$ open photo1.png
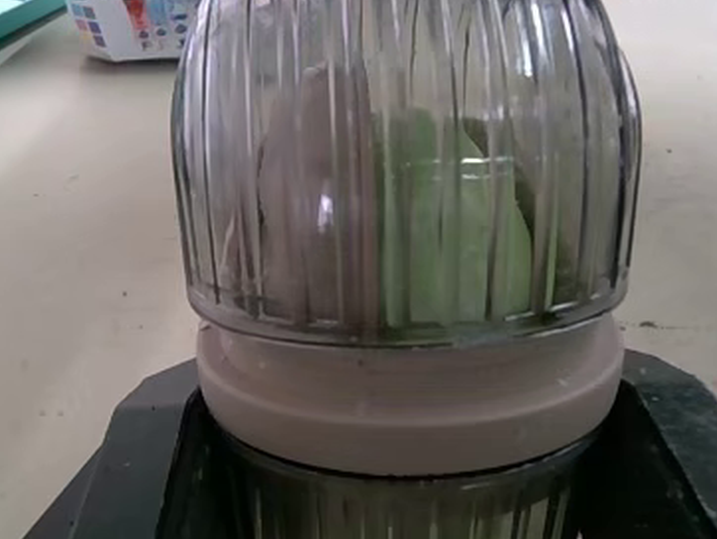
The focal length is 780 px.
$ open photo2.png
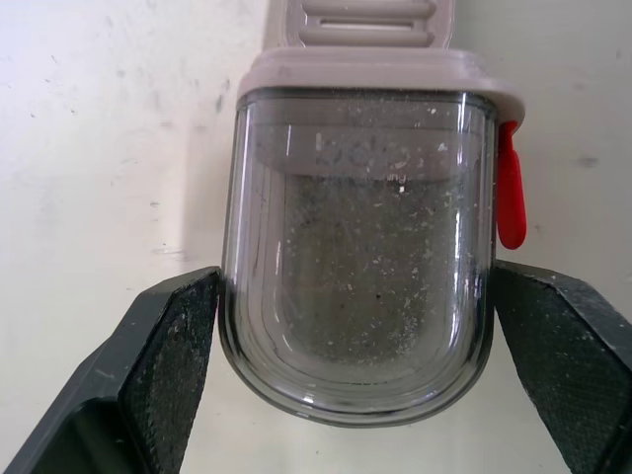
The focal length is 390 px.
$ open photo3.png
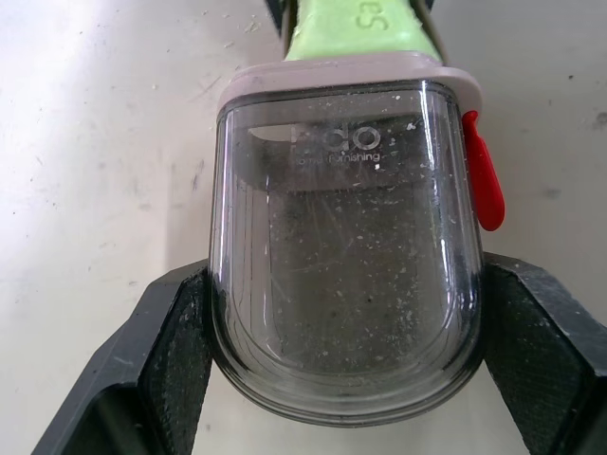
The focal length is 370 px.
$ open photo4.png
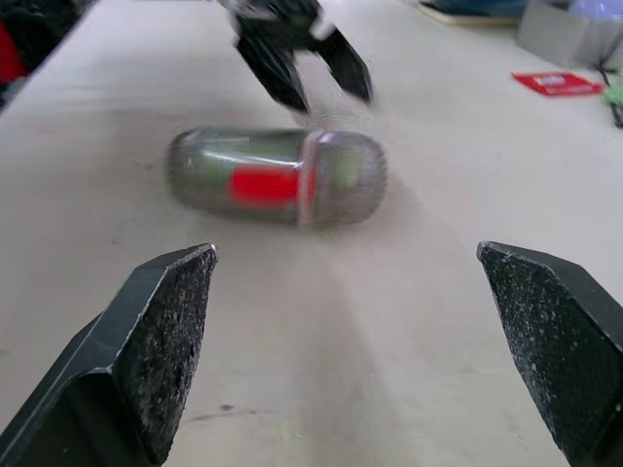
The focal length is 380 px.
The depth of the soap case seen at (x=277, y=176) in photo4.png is 18.6 centimeters.
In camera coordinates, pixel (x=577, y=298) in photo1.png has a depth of 6.8 centimeters.
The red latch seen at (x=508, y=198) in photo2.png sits 9.3 centimeters from the camera.
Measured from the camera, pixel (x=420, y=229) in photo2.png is 8.7 centimeters away.
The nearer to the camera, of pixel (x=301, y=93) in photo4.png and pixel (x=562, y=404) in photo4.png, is pixel (x=562, y=404) in photo4.png.
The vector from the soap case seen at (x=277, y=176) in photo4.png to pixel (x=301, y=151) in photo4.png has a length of 1.7 centimeters.
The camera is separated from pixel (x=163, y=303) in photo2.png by 7.3 centimeters.
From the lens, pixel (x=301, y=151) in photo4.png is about 18.6 centimeters away.
